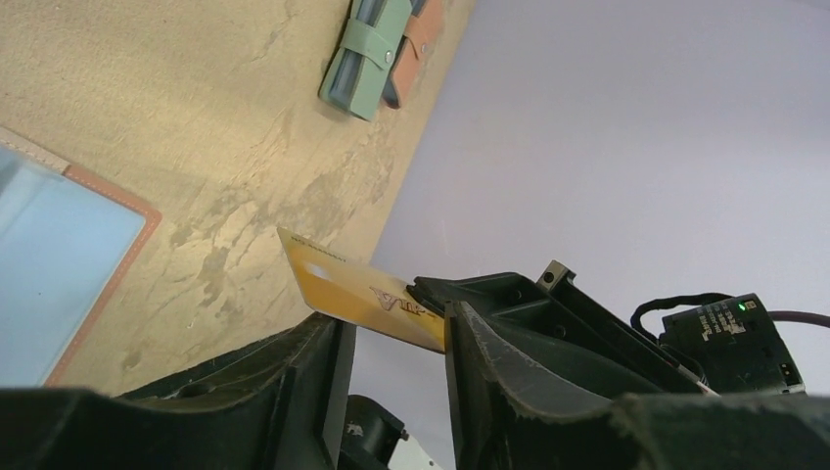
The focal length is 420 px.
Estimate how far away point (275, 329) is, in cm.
43.9
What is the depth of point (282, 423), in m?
0.073
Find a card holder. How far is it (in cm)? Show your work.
Location: (373, 46)
Edges: (340, 42), (394, 62)
Size in pixels = √((394 − 340)² + (62 − 42)²) = 58 px
Physical size ≈ 4.8 cm
Distance from the camera = focal length × physical size / size in pixels = 420 × 4.8 / 58 = 34.8 cm
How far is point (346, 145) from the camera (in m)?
0.422
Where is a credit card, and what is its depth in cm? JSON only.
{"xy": [349, 291], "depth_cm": 14.1}
